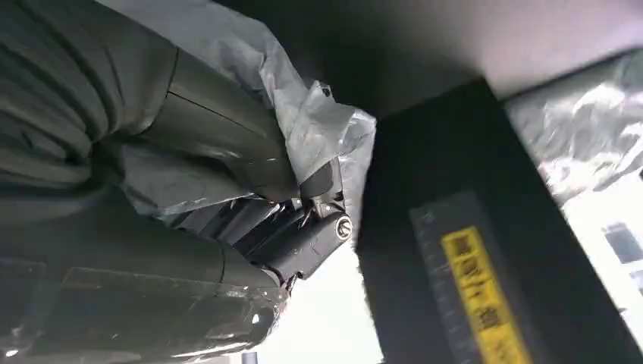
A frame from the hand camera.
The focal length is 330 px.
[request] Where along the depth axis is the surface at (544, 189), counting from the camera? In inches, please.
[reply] The surface at (544, 189) has a depth from the camera of 9.5in.
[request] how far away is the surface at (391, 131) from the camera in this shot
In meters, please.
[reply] From where the picture was taken, the surface at (391, 131) is about 0.311m away.
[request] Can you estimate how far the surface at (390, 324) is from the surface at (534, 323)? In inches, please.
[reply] The real-world distance between the surface at (534, 323) and the surface at (390, 324) is approximately 3.7in.
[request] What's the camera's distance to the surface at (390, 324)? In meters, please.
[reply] The surface at (390, 324) sits 0.247m from the camera.
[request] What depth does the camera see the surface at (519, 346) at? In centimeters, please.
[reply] Along the camera's viewing axis, the surface at (519, 346) is 21.0cm out.
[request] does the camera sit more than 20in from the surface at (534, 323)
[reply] no
